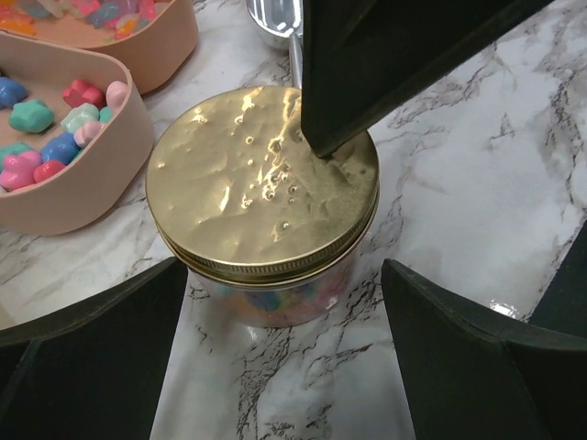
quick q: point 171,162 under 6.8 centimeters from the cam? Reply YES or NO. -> NO
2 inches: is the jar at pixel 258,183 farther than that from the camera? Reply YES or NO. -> YES
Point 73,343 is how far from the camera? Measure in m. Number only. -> 0.075
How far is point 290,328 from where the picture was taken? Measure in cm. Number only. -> 16.3
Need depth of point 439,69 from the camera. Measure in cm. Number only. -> 7.9
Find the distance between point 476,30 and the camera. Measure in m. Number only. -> 0.069
